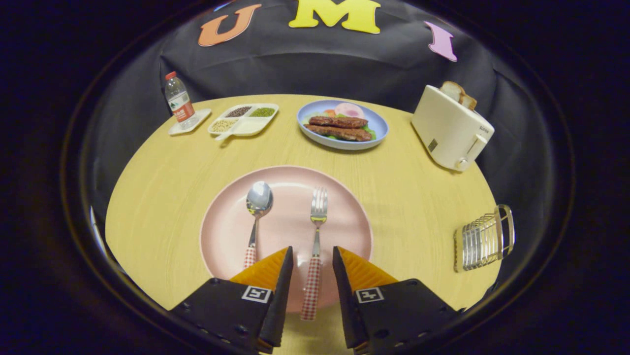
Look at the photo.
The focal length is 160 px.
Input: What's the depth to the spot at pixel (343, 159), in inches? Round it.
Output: Approximately 11 in.
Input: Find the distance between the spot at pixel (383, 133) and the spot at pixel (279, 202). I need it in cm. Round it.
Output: I'd say 27 cm.
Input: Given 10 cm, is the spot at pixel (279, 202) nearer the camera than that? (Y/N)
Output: N.
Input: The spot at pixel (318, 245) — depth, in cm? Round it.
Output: Looks like 17 cm.
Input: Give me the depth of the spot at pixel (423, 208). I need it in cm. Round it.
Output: Roughly 22 cm.
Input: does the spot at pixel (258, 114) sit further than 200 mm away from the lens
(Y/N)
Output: Y.
